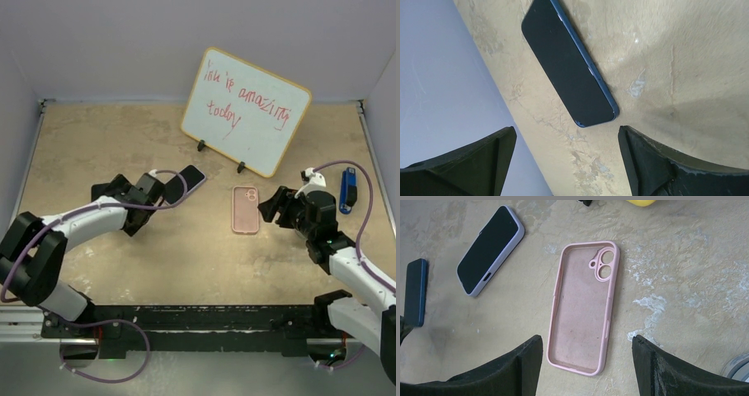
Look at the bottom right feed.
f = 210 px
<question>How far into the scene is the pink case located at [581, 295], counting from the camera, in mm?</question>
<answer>approx. 251mm</answer>
